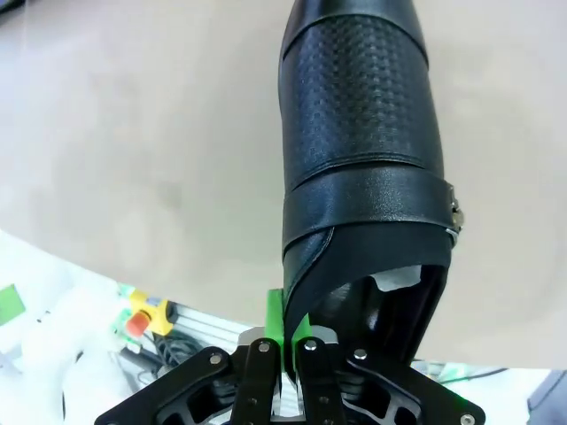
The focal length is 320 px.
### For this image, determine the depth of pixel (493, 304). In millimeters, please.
Maybe 262 millimeters.

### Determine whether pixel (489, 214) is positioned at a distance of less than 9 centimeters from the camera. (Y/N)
N

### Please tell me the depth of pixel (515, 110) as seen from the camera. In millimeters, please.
192 millimeters, roughly.

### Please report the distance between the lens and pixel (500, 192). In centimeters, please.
Somewhere near 22.1 centimeters.

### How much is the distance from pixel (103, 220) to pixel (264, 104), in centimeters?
Around 25.8 centimeters.

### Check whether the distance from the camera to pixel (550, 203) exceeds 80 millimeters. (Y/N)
Y

